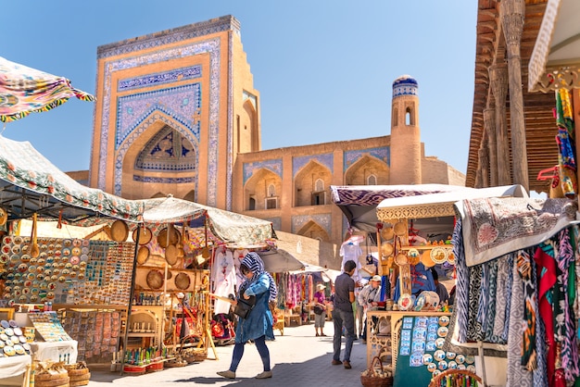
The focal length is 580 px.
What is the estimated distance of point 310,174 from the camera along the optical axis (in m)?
25.9

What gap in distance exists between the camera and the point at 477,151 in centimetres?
1805

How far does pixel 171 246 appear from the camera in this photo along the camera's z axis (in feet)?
25.4

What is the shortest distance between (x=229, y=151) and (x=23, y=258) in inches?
704

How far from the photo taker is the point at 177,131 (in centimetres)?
2630

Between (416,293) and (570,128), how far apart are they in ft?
12.3

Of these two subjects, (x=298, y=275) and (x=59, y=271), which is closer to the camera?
(x=59, y=271)

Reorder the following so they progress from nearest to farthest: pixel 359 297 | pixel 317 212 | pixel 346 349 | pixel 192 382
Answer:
pixel 192 382, pixel 346 349, pixel 359 297, pixel 317 212

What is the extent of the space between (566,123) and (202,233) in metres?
7.77

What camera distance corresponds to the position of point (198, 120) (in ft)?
84.2

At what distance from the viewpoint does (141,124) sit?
26.7 metres

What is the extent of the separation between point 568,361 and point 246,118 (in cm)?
2487

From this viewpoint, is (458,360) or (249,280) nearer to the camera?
(458,360)

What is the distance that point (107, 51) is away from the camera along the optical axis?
92.2 feet

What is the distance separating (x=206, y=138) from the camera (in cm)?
2539

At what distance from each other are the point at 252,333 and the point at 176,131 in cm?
2188

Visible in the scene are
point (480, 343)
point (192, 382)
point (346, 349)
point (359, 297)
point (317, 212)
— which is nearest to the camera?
point (480, 343)

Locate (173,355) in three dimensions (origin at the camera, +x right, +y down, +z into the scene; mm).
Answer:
(-1505, 2105, 7566)

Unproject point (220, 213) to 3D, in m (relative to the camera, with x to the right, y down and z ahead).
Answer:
(-1.03, 0.30, 8.70)

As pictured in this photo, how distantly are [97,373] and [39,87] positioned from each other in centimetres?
351

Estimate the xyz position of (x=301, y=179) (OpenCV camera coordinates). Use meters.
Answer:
(0.52, -0.64, 26.05)

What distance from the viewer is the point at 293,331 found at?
14.6 m

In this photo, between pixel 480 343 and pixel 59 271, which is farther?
pixel 59 271
